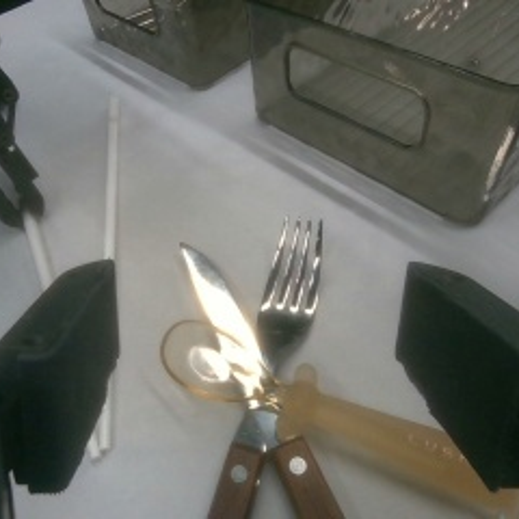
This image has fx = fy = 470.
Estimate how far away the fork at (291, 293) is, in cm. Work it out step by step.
True size ≈ 2.3 cm
Edges: (267, 287), (317, 301)
Size in the image = √((317 - 267)² + (301 - 287)²) = 52 px
Distance = focal length × true size / size in the image = 470 × 2.3 / 52 = 20.8 cm
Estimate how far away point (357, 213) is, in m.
0.242
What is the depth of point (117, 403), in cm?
19.5
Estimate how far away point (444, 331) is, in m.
0.083
